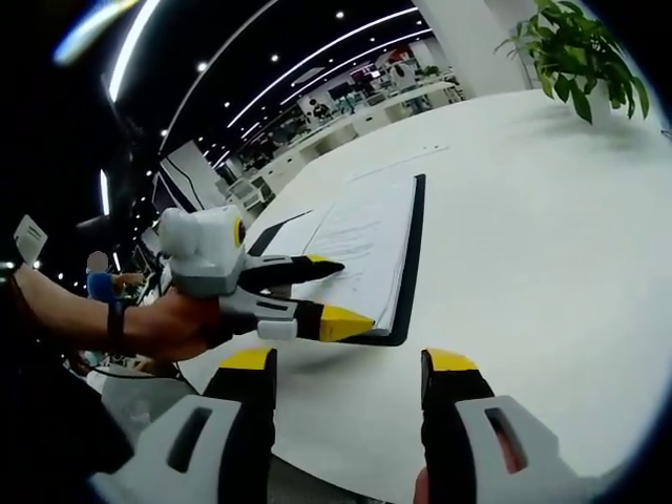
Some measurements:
camera range to the spot at pixel [375, 330] ... 19.6cm
the spot at pixel [446, 334] camera depth ... 16.3cm
the spot at pixel [392, 71]-the folder @ [415, 252] closer to camera ... The folder @ [415, 252]
farthest of the spot at pixel [416, 86] and the spot at pixel [456, 324] ... The spot at pixel [416, 86]
